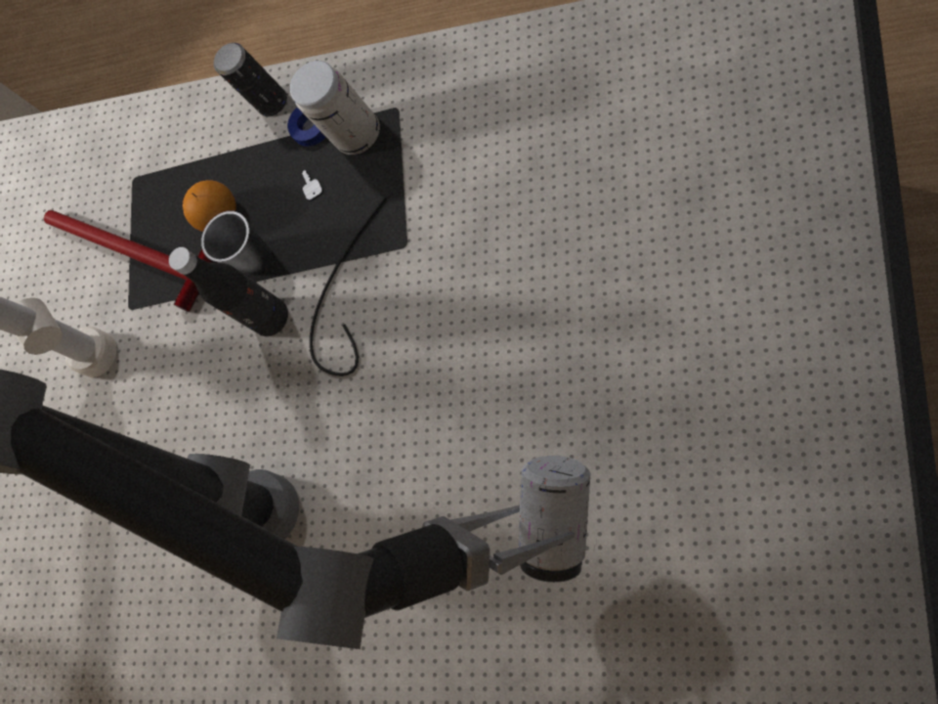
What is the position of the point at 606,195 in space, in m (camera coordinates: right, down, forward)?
(0.184, -0.210, 1.471)

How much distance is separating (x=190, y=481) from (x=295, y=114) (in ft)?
2.101

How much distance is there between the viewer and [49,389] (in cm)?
169.7

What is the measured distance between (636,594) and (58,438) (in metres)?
0.678

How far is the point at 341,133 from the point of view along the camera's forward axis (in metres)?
1.565

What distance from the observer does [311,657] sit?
1.418 m

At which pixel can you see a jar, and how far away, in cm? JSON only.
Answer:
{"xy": [554, 515], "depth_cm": 118.7}

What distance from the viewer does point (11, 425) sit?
1.011m

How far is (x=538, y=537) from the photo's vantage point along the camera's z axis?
1.200 m

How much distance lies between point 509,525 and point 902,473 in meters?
0.468

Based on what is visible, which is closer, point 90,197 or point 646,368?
point 646,368

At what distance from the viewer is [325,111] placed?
4.960 feet

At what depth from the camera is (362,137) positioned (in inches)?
62.66

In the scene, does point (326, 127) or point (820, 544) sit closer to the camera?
point (820, 544)

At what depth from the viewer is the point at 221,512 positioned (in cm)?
103.7

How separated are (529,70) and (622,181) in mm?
235

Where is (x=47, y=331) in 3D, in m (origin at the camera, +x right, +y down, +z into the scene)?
(-0.591, -0.028, 1.537)

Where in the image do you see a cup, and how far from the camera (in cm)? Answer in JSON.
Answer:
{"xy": [231, 239], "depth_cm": 161.5}

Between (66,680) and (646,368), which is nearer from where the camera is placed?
(646,368)
